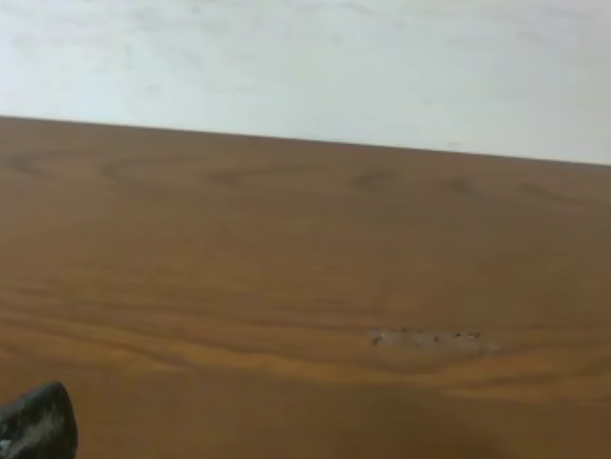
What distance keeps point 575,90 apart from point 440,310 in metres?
0.31

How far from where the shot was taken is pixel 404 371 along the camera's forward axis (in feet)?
1.07

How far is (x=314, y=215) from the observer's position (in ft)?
1.57

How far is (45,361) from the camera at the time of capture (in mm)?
332

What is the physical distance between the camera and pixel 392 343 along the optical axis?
348mm

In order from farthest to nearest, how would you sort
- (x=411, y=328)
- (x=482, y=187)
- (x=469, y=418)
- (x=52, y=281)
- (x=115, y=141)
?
(x=115, y=141), (x=482, y=187), (x=52, y=281), (x=411, y=328), (x=469, y=418)

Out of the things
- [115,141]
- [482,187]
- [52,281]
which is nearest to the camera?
[52,281]

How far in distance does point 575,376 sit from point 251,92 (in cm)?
39.7

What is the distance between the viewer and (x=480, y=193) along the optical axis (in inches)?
20.63

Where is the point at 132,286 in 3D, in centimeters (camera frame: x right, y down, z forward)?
(-11.7, 3.9, 39.1)

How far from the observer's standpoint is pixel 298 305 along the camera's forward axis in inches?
14.88

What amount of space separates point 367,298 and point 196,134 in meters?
0.31

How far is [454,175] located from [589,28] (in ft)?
0.61

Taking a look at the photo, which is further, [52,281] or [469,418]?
[52,281]

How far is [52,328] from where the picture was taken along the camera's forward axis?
1.164 ft

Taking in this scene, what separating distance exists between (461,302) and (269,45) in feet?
1.02

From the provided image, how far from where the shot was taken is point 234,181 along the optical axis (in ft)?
1.73

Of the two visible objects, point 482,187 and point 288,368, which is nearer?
point 288,368

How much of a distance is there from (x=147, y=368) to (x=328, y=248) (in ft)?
0.55

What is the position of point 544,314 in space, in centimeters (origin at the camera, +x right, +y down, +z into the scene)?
(16.5, 5.9, 37.5)

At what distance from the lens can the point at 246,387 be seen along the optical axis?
0.32 metres

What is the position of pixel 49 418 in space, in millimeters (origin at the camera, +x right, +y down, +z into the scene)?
(-40, 29, 89)

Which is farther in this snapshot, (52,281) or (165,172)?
(165,172)
